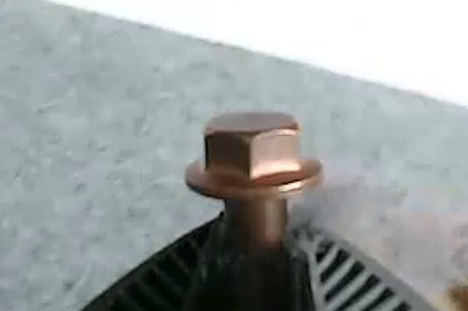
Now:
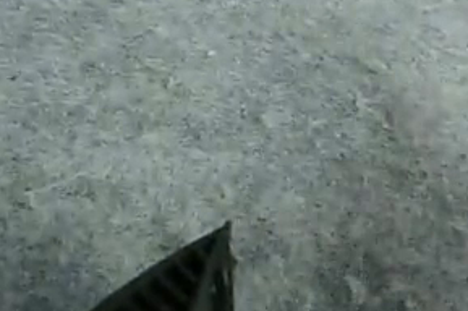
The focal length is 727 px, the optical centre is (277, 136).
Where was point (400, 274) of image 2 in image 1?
out of view
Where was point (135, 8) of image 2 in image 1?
out of view
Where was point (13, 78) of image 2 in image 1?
out of view
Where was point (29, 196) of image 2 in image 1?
out of view
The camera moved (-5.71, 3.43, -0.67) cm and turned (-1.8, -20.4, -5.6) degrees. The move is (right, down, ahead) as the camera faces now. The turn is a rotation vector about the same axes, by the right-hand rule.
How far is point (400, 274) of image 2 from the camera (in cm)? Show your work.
In image 1: out of view, so can't triangulate
Depth ≈ 24.6 cm
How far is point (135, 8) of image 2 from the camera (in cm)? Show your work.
In image 1: out of view, so can't triangulate
Depth ≈ 29.4 cm
